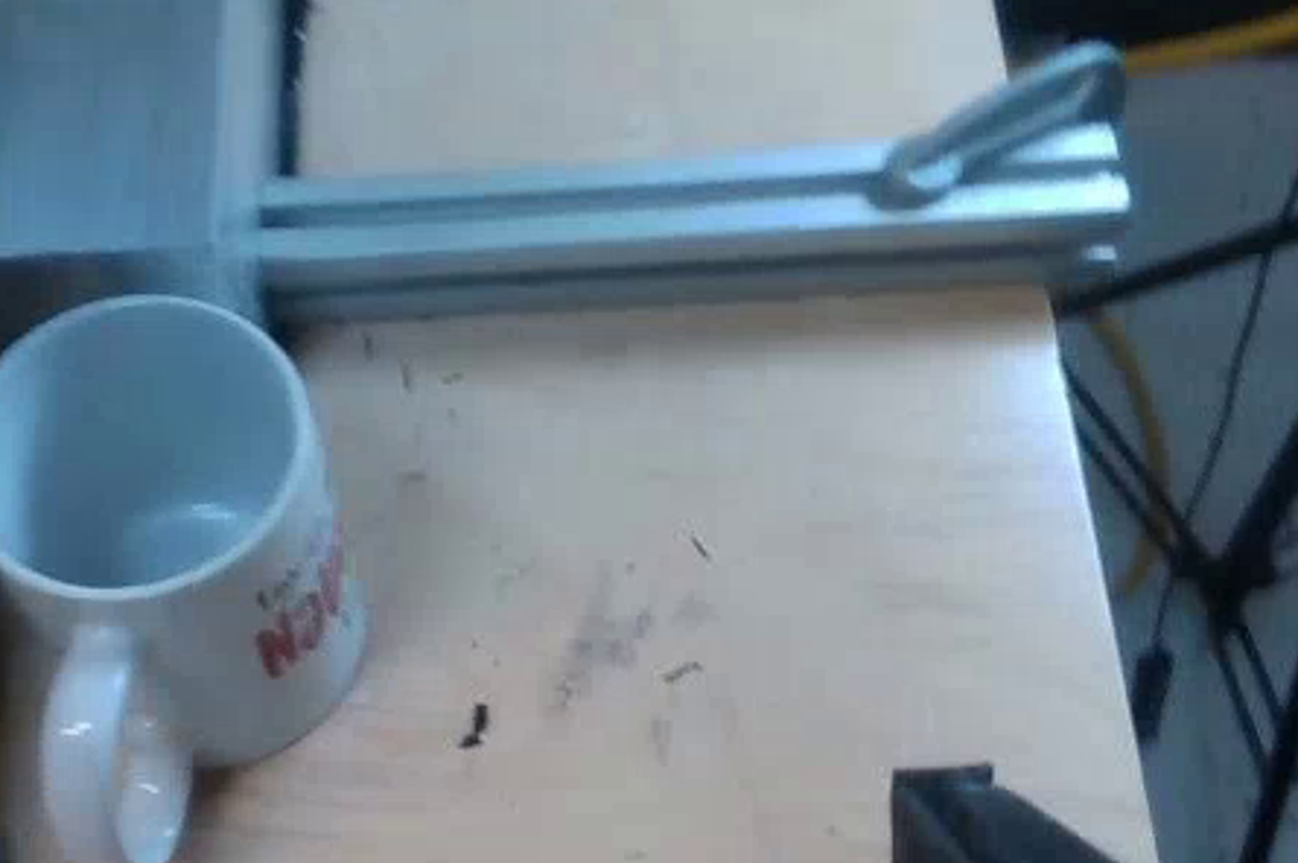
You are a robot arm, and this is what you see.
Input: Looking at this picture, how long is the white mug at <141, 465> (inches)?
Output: 4.8 in
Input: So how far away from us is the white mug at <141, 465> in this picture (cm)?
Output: 45.5 cm
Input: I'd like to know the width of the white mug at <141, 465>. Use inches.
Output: 3.0 in
